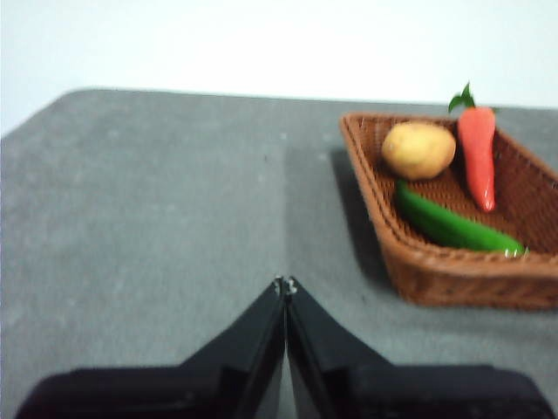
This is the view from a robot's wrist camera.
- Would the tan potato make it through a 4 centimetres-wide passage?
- No
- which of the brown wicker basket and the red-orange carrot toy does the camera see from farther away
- The red-orange carrot toy
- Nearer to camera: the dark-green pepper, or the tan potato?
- The dark-green pepper
